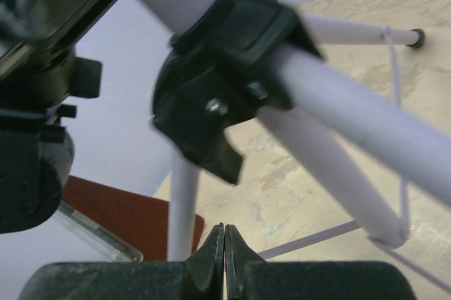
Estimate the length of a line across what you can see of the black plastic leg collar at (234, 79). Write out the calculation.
Physical size ≈ 3.4 cm
Endpoints: (175, 37), (269, 105)
Apparent size = √((269 - 175)² + (105 - 37)²) = 116 px
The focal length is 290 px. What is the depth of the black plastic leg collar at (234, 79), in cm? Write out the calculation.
Distance = focal length × physical size / apparent size = 290 × 3.4 / 116 = 8.5 cm
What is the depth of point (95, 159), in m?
0.544
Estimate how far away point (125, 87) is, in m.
0.547
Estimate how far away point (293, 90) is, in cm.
7.9
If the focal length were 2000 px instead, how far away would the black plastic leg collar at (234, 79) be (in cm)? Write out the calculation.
Distance = focal length × physical size / apparent size = 2000 × 3.4 / 116 = 58.6 cm
